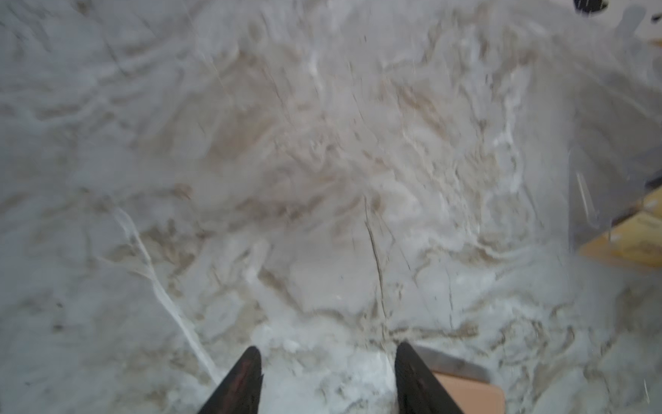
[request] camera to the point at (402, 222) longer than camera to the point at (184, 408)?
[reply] Yes.
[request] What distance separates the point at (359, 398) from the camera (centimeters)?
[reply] 18.1 centimeters.
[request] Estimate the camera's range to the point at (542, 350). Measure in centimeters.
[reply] 21.9 centimeters.
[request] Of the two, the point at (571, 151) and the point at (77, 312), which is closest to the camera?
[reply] The point at (77, 312).
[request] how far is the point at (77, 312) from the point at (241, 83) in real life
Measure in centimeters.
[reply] 18.8 centimeters.
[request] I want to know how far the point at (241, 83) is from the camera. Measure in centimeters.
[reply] 21.5 centimeters.
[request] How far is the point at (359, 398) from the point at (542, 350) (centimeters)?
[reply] 16.7 centimeters.
